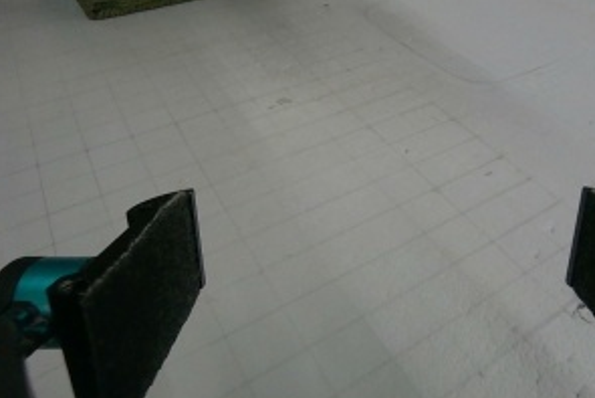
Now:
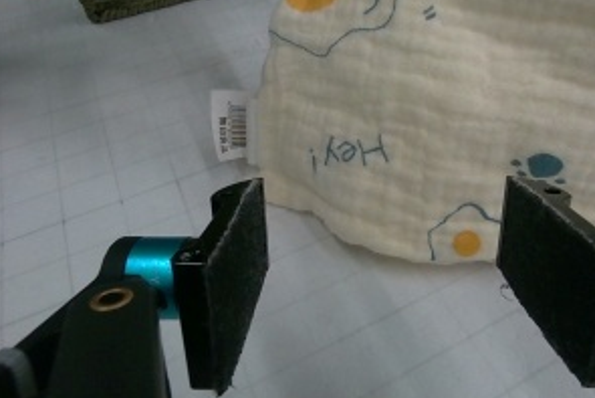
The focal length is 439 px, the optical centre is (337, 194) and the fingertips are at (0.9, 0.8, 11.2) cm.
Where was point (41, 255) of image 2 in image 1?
[71, 172]
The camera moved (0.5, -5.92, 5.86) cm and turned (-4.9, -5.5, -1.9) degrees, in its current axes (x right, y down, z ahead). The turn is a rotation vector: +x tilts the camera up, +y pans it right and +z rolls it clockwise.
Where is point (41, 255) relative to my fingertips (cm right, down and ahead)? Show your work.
Same point in image 1: (71, 172)
Lens distortion: small
With the camera's turn undone = (71, 172) rotated by (4.9, 5.5, 1.9) degrees = (125, 128)
Disparity in y = 128 - 255 = -127 px
Pixels from centre = 128 - 194 = -66 px
Depth = (focal length * move down - pixels from centre * move ahead) / disparity = (439 * (-5.92) - (-66) * 5.86) / (-127) = (-2598.88 - (-386.76)) / (-127) = -2212.12 / (-127) = 17.4 cm
Right of the camera ≈ -11.9 cm
Down from the camera ≈ 2.4 cm
From the fingertips = (right, down, depth) - fingertips = (-11.9, 2.4, 17.4) - (0.9, 0.8, 11.2) = (-12.8, 1.6, 6.2) cm
Would the fingertips close on that exact spot? no
